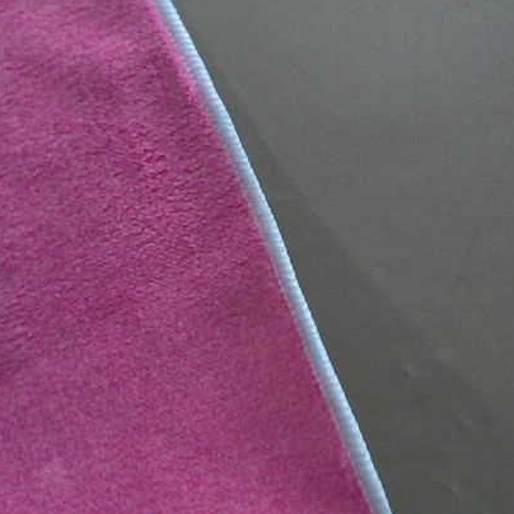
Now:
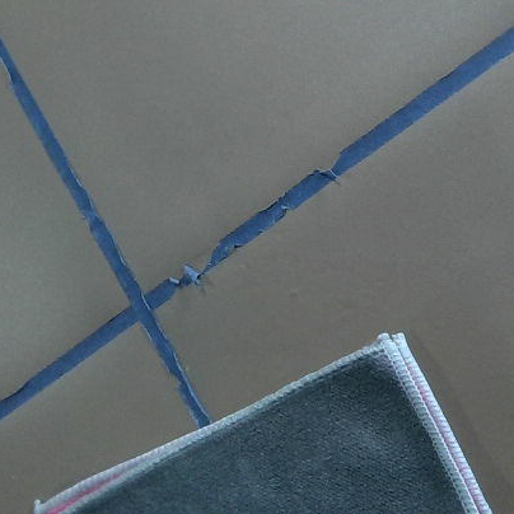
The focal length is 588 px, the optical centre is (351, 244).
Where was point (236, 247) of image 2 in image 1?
out of view
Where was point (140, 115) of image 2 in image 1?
out of view
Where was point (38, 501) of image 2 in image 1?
out of view
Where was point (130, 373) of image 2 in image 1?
out of view
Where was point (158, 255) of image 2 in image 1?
out of view
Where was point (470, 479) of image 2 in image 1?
[239, 146]
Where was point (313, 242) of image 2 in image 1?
out of view
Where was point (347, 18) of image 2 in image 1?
out of view
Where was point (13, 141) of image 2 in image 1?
out of view
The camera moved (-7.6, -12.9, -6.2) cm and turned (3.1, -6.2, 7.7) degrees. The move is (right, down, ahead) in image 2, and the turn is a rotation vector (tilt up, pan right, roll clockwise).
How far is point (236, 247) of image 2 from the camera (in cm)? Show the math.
Same point in image 1: out of view, so can't triangulate
Depth ≈ 31.3 cm
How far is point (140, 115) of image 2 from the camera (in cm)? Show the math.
Same point in image 1: out of view, so can't triangulate
Depth ≈ 33.2 cm
